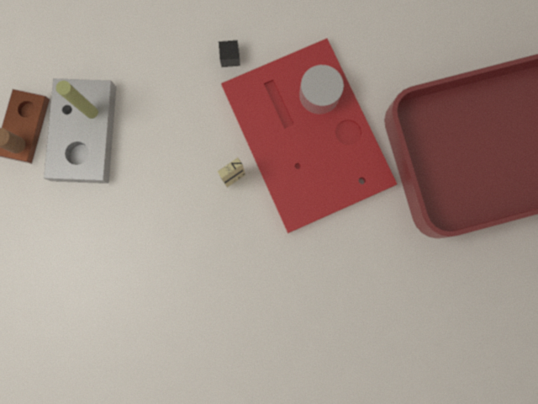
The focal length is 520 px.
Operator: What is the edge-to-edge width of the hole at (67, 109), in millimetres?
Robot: 10
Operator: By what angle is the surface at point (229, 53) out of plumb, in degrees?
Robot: 90
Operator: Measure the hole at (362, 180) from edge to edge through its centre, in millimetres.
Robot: 7
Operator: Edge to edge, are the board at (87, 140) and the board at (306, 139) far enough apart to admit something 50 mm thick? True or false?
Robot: true
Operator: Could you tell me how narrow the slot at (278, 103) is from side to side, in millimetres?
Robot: 10
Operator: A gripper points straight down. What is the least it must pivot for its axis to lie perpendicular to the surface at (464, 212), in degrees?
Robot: 0
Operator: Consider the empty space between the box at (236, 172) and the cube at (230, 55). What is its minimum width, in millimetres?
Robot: 101
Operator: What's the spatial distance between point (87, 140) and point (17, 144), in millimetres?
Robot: 61
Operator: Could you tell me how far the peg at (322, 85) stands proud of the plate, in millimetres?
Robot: 26
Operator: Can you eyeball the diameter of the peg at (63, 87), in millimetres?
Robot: 12
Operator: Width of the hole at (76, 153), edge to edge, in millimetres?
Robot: 22
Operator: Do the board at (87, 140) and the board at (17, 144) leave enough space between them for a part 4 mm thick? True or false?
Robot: true
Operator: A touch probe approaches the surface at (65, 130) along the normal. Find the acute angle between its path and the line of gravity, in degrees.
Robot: 0
